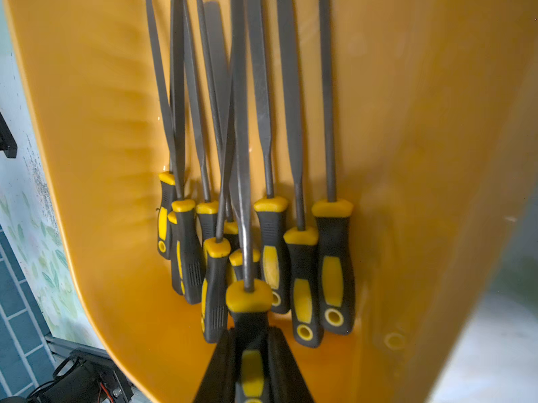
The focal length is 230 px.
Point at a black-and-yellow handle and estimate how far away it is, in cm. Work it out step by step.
Location: (336, 277)
Edges: (332, 202), (335, 333)
Size in pixels = √((335 - 332)² + (333 - 202)²) = 131 px
Physical size ≈ 5.5 cm
Distance = focal length × physical size / size in pixels = 230 × 5.5 / 131 = 9.7 cm
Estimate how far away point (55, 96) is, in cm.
10.8
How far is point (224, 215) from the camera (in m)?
0.12
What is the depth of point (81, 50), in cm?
11.2
